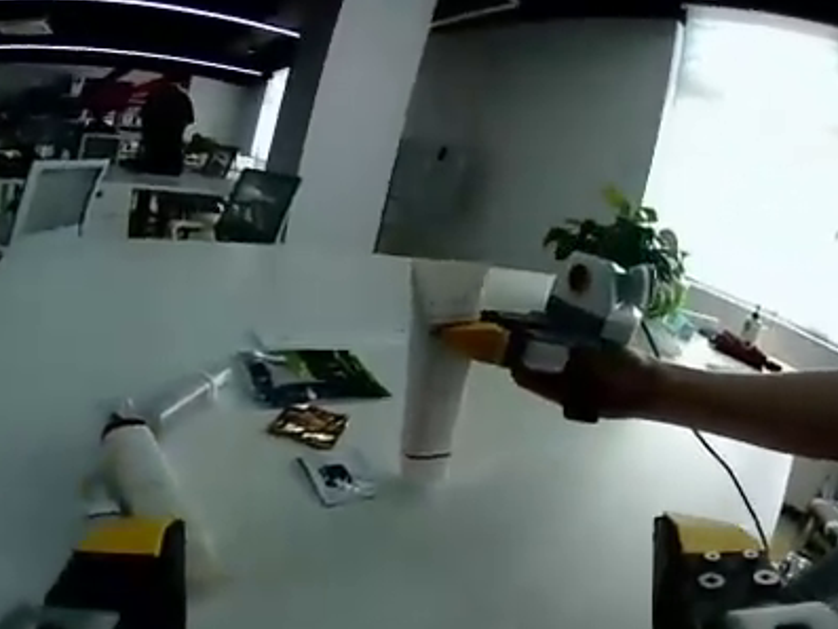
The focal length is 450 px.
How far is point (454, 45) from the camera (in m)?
3.529
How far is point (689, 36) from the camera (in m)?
2.031
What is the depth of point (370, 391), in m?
0.492
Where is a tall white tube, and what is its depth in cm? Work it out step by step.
Location: (446, 288)
Edge pixels: (408, 370), (467, 373)
Size in pixels = sqrt((467 - 408)^2 + (373 - 370)^2) = 59 px
Actual size ≈ 4.3 cm
Distance = focal length * actual size / size in pixels = 450 * 4.3 / 59 = 32.8 cm
